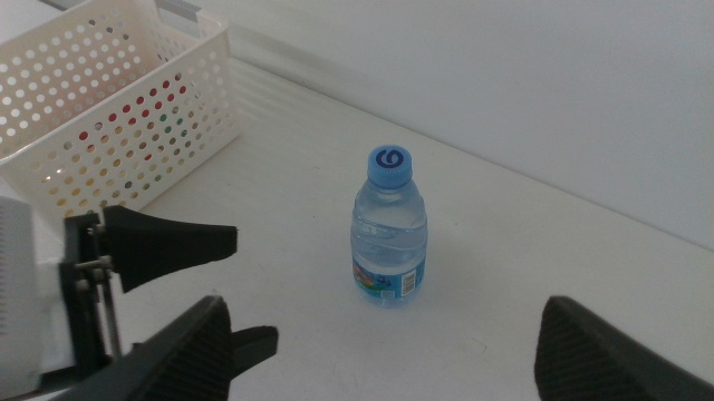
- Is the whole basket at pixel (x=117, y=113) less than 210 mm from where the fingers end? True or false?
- false
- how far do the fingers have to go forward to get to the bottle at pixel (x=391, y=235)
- 247 mm
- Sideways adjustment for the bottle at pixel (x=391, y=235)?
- 18 mm to the right
